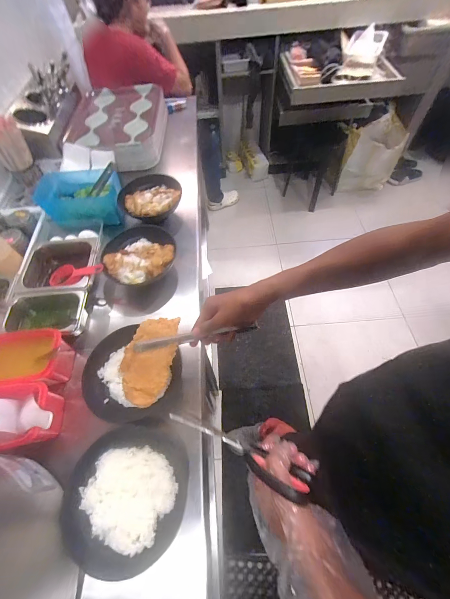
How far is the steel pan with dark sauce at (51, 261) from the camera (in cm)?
67.2
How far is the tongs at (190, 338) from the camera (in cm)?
44.5
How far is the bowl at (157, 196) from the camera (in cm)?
76.7
